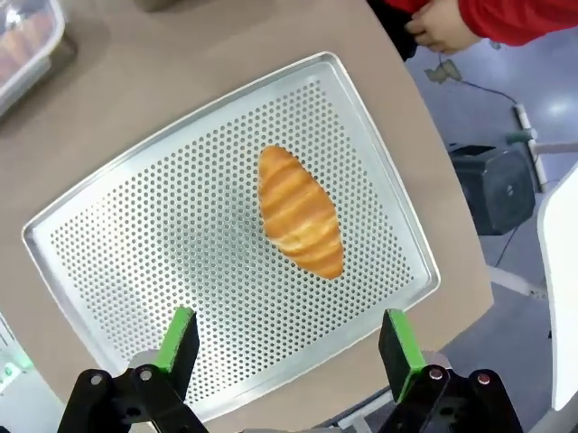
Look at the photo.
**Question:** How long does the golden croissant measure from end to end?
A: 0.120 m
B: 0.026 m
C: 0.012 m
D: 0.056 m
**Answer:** A

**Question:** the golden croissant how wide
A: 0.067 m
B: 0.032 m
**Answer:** A

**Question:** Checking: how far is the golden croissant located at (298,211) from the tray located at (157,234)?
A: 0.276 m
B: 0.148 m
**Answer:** B

